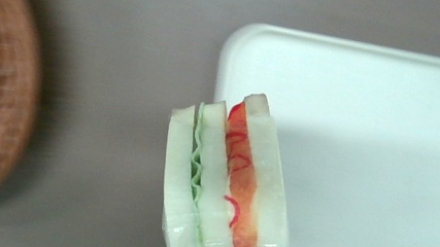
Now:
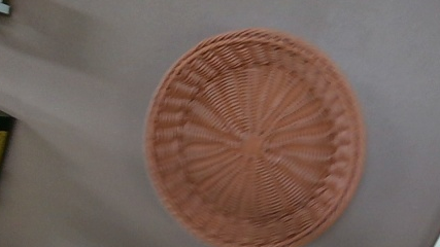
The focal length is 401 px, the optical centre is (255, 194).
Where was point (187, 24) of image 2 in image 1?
out of view
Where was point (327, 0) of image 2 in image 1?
out of view
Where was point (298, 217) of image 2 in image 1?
out of view
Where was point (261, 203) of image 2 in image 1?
out of view
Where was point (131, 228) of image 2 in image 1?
out of view
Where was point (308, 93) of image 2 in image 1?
out of view
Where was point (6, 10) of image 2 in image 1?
out of view
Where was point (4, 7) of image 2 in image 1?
out of view
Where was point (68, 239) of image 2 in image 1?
out of view
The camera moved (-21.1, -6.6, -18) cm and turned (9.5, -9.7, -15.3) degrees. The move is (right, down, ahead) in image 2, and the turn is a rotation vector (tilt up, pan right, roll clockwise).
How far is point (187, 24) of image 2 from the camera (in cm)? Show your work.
Match in image 1: out of view, so can't triangulate
Estimated depth ≈ 56.4 cm
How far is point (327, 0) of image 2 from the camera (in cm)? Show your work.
Match in image 1: out of view, so can't triangulate
Estimated depth ≈ 52.1 cm
